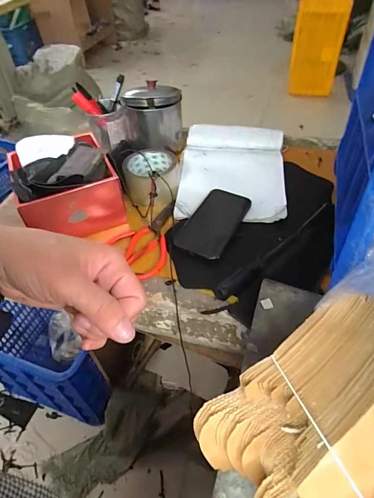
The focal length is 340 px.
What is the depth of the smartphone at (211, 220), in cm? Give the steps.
Opposite edges: (230, 193), (192, 254)
Real size across the view ≈ 11.9 cm
Size in the image = √((230 − 192)² + (254 − 193)²) = 72 px
Depth = focal length × real size ÷ size in the image = 340 × 11.9 ÷ 72 = 56.2 cm
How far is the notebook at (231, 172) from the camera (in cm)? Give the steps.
Opposite edges: (180, 175), (284, 175)
Real size across the view ≈ 20.2 cm
Size in the image = 284 − 180 = 104 px
Depth = focal length × real size ÷ size in the image = 340 × 20.2 ÷ 104 = 66.0 cm
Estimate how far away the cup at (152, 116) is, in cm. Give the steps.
Opposite edges: (152, 80), (152, 148)
Real size across the view ≈ 14.2 cm
Size in the image = 148 − 80 = 68 px
Depth = focal length × real size ÷ size in the image = 340 × 14.2 ÷ 68 = 71.0 cm
